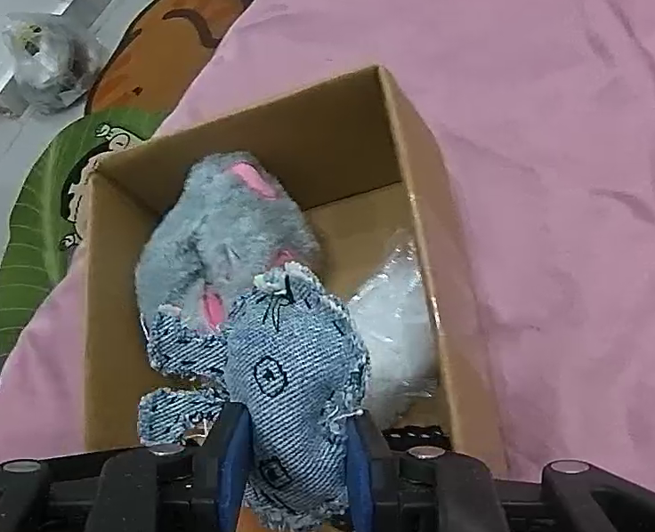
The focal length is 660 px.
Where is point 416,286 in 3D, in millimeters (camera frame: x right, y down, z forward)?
(38, 9, 283)

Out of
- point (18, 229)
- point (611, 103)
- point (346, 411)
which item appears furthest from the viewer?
point (18, 229)

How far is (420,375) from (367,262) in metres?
0.08

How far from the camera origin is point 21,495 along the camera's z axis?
3.14 inches

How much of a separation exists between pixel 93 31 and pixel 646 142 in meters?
1.25

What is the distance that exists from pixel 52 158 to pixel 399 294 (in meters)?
1.04

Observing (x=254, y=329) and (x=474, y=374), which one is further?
(x=474, y=374)

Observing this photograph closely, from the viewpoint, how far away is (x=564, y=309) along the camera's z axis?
0.29 meters

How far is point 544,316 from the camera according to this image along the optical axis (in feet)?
0.97

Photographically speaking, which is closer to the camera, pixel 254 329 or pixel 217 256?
pixel 254 329

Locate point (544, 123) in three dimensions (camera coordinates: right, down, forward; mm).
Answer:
(115, -75, 333)

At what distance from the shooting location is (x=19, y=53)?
106.2 centimetres

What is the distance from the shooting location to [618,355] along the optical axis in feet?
0.90

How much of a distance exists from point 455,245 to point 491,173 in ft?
0.21

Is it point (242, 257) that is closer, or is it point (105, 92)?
point (242, 257)

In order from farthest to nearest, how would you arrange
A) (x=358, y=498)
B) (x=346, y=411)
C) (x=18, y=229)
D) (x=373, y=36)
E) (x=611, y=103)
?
1. (x=18, y=229)
2. (x=373, y=36)
3. (x=611, y=103)
4. (x=346, y=411)
5. (x=358, y=498)

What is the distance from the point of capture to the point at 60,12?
4.022 ft

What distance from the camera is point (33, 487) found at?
83 millimetres

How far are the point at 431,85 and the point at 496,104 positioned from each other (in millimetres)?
42

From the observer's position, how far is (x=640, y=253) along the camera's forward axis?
28.6cm

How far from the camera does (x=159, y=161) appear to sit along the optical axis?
12.18 inches

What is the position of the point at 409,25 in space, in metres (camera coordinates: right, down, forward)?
(0.052, -0.149, 0.393)

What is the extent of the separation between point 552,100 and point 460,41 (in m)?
0.07
